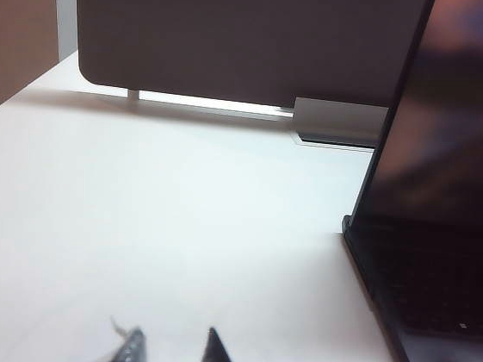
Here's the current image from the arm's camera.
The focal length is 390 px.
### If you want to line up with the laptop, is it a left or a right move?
Should be right.

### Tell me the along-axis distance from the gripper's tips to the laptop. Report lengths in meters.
Around 0.277 metres to go.

